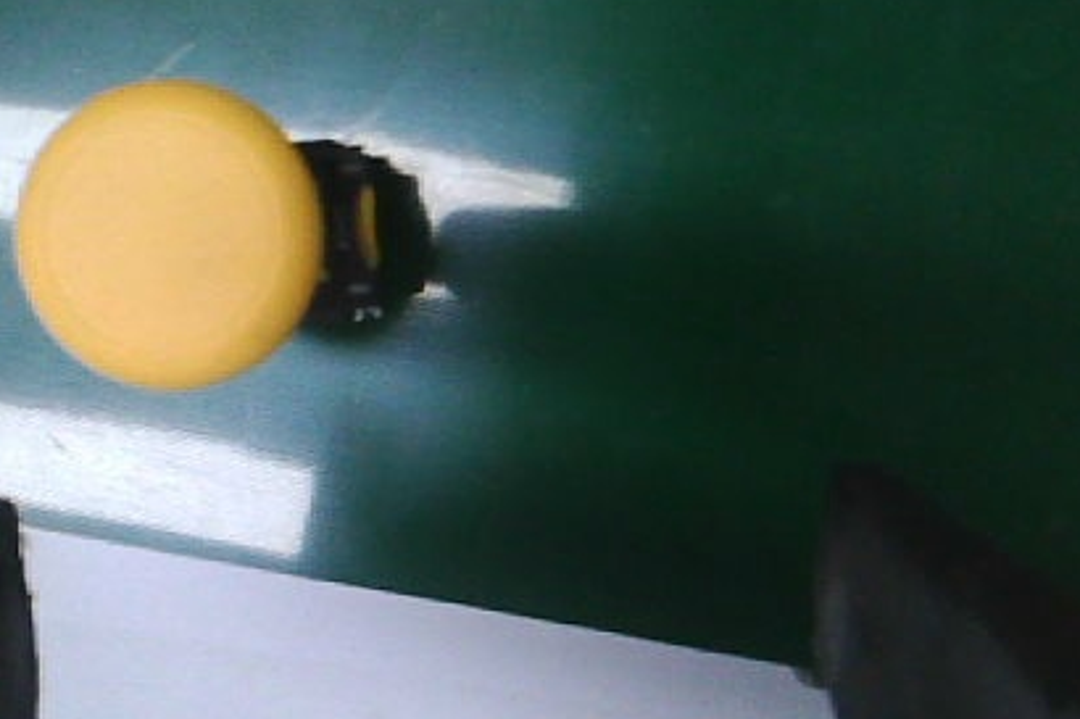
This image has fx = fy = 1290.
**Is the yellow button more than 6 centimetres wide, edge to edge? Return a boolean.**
False

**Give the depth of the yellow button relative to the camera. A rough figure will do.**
13 centimetres

